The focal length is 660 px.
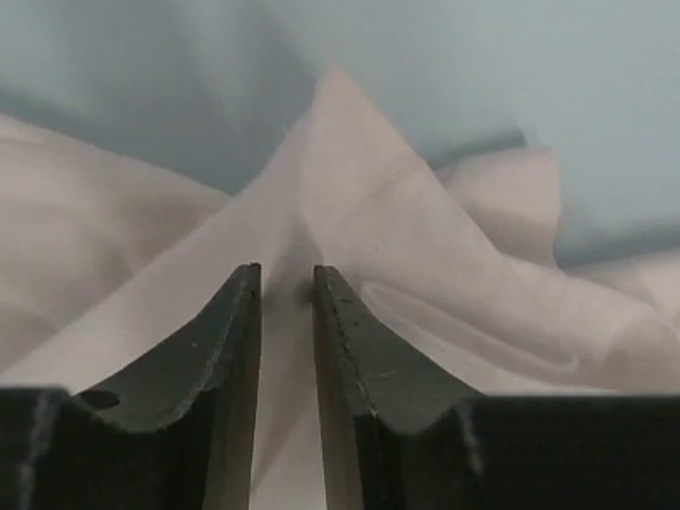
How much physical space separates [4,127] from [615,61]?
18.2cm

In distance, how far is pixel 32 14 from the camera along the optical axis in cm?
17.9

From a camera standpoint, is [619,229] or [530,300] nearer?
[530,300]

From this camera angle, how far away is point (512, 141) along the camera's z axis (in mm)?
199

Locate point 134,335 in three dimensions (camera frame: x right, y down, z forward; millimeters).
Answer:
(-57, 22, 179)

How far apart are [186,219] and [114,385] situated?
0.11 meters

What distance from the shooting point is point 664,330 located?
7.72 inches

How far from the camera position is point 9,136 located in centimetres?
18.4

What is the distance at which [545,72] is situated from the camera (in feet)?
0.64

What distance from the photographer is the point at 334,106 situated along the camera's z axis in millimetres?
166

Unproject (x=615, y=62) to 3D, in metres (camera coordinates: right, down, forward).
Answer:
(0.082, -0.057, 0.196)

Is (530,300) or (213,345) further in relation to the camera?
(530,300)

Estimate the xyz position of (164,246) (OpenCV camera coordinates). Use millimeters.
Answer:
(-51, -2, 189)

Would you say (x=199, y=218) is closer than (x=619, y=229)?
Yes

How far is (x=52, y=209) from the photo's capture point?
18.6cm

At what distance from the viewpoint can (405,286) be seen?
0.577 feet

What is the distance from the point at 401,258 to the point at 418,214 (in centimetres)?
1.2

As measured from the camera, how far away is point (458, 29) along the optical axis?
0.19 meters

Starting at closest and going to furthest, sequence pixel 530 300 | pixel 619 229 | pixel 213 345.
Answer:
pixel 213 345, pixel 530 300, pixel 619 229

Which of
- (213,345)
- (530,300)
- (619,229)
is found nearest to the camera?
(213,345)

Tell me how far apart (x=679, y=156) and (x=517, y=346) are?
0.264ft

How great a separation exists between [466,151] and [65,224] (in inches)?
4.78

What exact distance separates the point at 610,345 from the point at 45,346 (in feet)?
0.53
